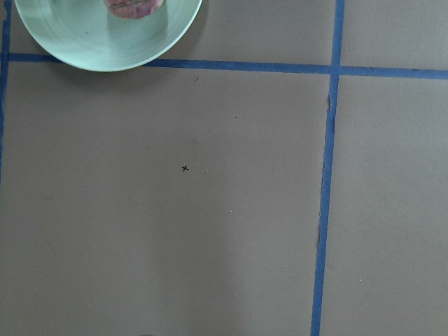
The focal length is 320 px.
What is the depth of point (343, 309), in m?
0.379
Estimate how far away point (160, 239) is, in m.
0.393
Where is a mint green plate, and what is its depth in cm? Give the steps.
Pixel: (77, 31)
Endpoints: (31, 35), (182, 35)
Span in pixels = 182 - 31 = 151 px
Real span ~ 17.4 cm
Depth = focal length * real span / span in pixels = 320 * 17.4 / 151 = 36.9 cm
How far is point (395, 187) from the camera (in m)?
0.373
